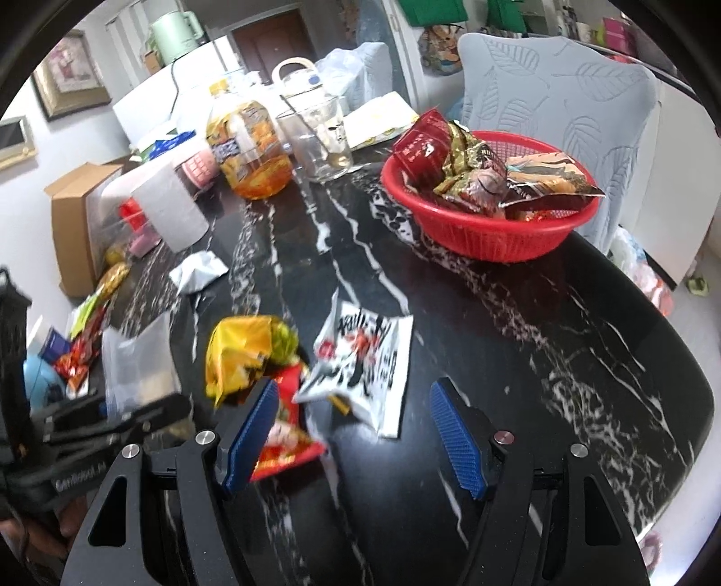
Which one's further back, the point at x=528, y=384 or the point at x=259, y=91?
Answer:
the point at x=259, y=91
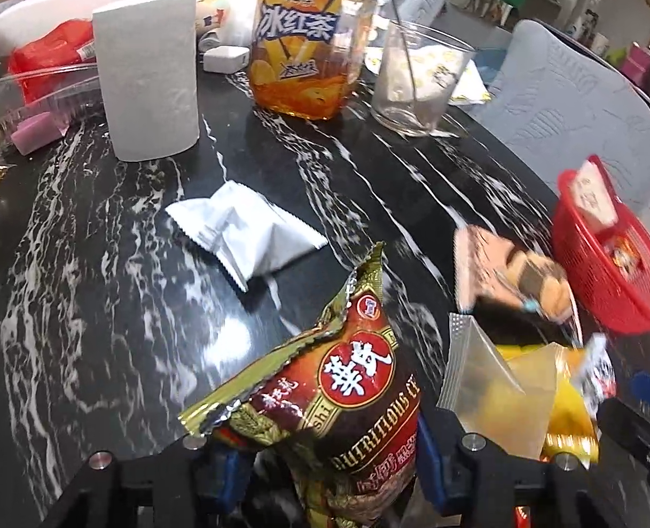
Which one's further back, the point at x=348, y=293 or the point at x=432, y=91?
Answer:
the point at x=432, y=91
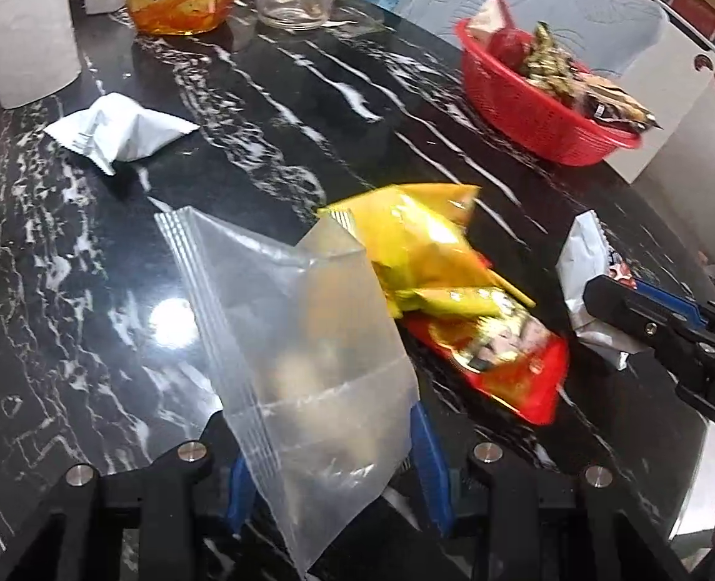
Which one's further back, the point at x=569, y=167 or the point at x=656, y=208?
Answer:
the point at x=656, y=208
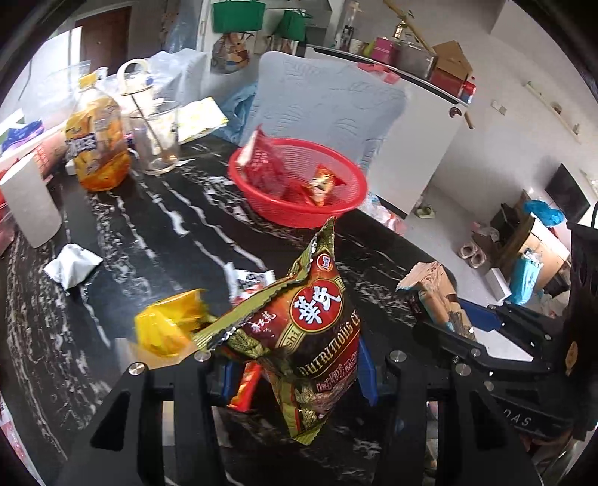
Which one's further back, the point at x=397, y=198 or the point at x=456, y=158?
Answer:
the point at x=456, y=158
